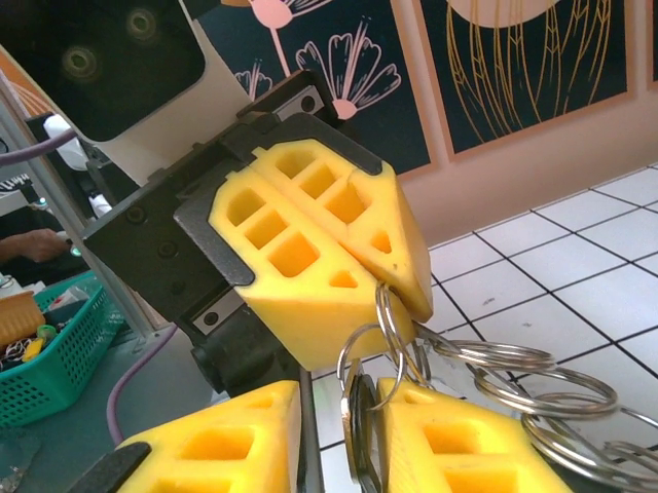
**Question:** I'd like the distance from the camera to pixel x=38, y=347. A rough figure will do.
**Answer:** ~574 mm

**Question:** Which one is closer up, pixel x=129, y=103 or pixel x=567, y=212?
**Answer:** Pixel x=129, y=103

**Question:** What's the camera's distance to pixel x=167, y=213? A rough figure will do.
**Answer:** ~130 mm

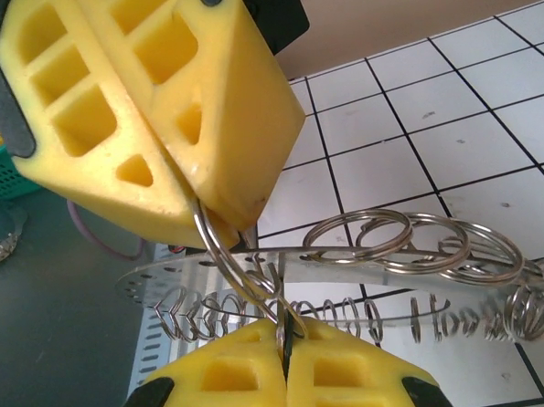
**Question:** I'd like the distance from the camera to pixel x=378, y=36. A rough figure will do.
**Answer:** ~609 mm

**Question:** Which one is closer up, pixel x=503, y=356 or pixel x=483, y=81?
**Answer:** Pixel x=503, y=356

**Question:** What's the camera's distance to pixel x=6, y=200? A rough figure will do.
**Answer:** ~622 mm

